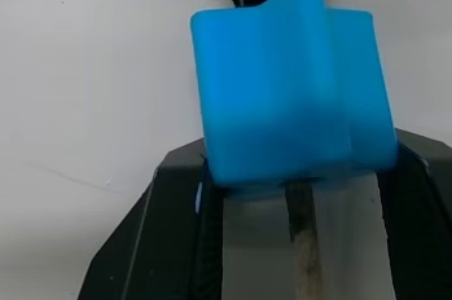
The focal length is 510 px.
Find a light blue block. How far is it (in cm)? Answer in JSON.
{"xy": [288, 96], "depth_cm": 7.6}
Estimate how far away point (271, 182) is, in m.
0.08
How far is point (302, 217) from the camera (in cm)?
8.9
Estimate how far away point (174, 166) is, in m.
0.08
